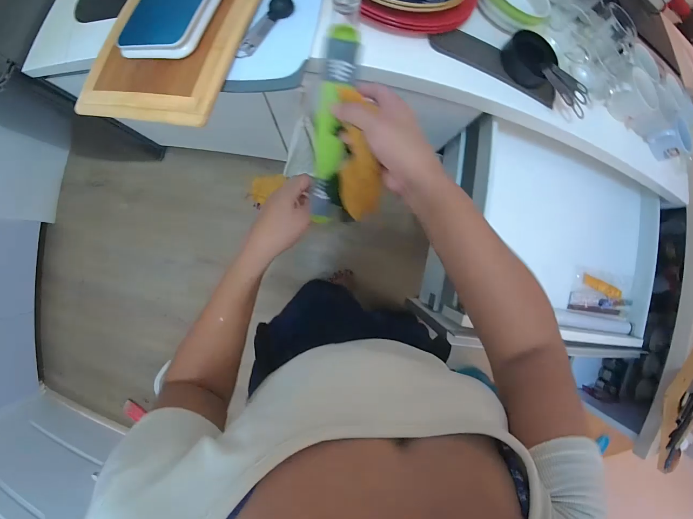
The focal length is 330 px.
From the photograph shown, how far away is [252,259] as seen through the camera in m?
0.362

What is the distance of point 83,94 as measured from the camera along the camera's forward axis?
0.354 meters

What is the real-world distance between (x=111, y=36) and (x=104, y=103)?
150mm

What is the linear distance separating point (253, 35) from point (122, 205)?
3.525 ft

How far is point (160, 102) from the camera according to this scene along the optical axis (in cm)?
36.4

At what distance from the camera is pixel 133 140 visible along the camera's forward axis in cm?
107.8

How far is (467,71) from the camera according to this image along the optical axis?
16.45 inches

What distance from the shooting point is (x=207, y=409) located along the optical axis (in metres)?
0.336

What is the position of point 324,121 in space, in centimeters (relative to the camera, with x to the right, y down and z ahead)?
(-2.0, -13.8, 31.2)

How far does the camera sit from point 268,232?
365 millimetres

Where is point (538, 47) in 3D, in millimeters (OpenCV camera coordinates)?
(315, -325, 379)

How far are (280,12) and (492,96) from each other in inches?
13.32

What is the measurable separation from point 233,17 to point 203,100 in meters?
0.142

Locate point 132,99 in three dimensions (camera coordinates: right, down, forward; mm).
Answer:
(-299, -228, 359)

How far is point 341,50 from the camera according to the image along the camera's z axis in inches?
10.66

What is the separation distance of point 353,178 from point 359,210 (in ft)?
0.122

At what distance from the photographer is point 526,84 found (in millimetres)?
422

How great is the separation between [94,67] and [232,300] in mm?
457
